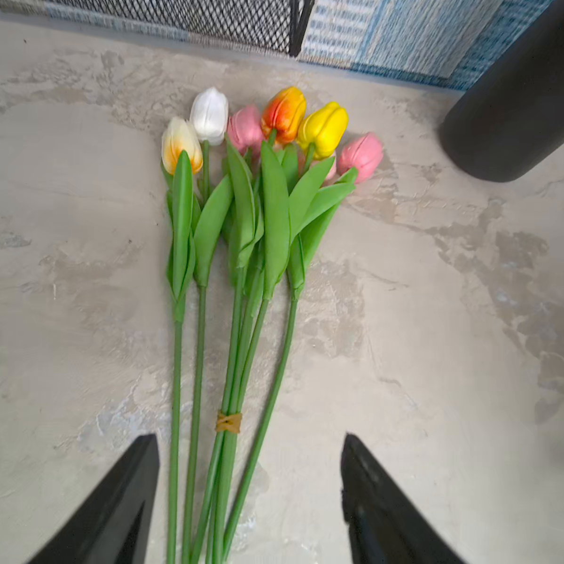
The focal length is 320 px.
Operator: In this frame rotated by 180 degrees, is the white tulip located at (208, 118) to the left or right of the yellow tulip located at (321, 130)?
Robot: right
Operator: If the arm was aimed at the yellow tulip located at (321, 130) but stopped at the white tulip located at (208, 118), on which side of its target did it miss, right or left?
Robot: left
